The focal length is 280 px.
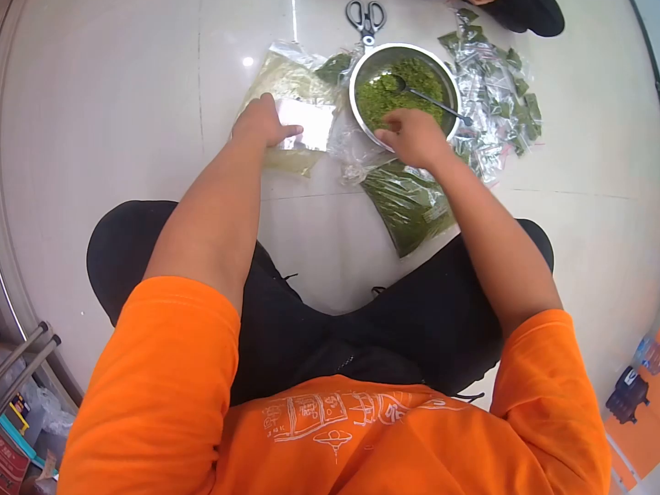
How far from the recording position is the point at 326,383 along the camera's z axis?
32.6cm

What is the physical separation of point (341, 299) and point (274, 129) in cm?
41.4

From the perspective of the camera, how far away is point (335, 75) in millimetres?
495

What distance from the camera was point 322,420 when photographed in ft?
0.649

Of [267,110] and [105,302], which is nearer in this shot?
[105,302]

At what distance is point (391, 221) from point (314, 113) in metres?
0.275

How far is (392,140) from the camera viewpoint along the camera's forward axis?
38.6 cm

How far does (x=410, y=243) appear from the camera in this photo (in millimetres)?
612

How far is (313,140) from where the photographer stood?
53.2cm

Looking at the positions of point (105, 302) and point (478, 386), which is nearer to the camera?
point (105, 302)

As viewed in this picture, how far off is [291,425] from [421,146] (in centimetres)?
34.1

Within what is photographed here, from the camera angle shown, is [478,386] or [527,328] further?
[478,386]

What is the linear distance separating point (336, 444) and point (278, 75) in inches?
23.33

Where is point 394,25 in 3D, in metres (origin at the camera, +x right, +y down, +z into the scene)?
(0.147, -0.498, 0.479)

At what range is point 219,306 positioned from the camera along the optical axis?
188 millimetres

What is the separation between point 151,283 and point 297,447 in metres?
0.157

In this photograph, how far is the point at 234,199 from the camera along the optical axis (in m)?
0.267

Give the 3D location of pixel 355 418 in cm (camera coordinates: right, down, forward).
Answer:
(2.2, 14.3, 20.7)

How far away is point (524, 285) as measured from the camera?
26.6 cm

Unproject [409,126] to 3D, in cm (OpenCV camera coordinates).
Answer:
(11.0, -16.8, 35.5)

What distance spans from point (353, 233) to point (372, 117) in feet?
0.827
